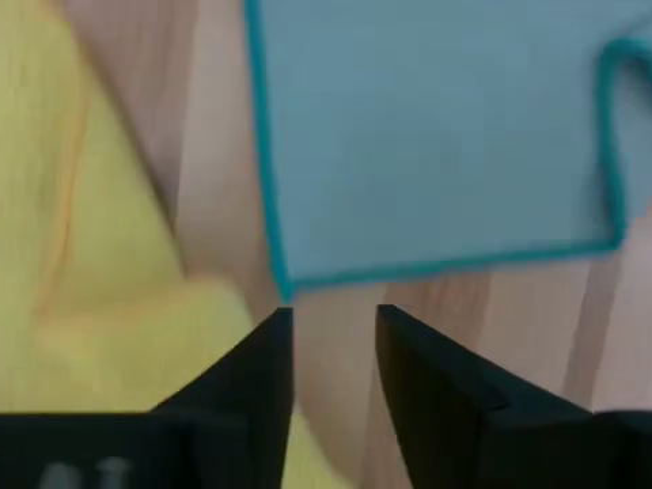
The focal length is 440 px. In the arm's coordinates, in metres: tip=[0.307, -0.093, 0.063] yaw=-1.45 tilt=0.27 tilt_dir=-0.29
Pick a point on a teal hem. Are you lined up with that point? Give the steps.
Teal hem: pixel (624, 49)
Where the gripper would land: (299, 279)
Offset right in the image ≈ 0.130 m
Offset up in the image ≈ 0.092 m
Image right, in the arm's axes = (cos(yaw), sin(yaw)) = (cos(-1.45), sin(-1.45)) = (0.121, -0.993)
Image up, in the arm's axes = (-sin(yaw), cos(yaw)) = (0.993, 0.121)
Move = offset right · image right + offset up · image up = 0.130 · (0.121, -0.993) + 0.092 · (0.993, 0.121) = (0.107, -0.118) m
New position = tip + move = (0.307, -0.093) + (0.107, -0.118) = (0.414, -0.211) m
Distance to move = √(0.107² + (-0.118)²) = 0.159 m
Lined up (within 0.02 m)? 0.159 ≥ 0.02, so no
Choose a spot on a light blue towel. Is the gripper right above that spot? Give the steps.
Light blue towel: pixel (482, 127)
Where the gripper would land: (299, 279)
Offset right in the image ≈ 0.073 m
Offset up in the image ≈ 0.061 m
Image right, in the arm's axes = (cos(yaw), sin(yaw)) = (cos(-1.45), sin(-1.45)) = (0.121, -0.993)
Image up, in the arm's axes = (-sin(yaw), cos(yaw)) = (0.993, 0.121)
Move = offset right · image right + offset up · image up = 0.073 · (0.121, -0.993) + 0.061 · (0.993, 0.121) = (0.069, -0.065) m
New position = tip + move = (0.307, -0.093) + (0.069, -0.065) = (0.376, -0.158) m
Distance to move = √(0.069² + (-0.065)²) = 0.095 m
Lined up (within 0.02 m)? 0.095 ≥ 0.02, so no
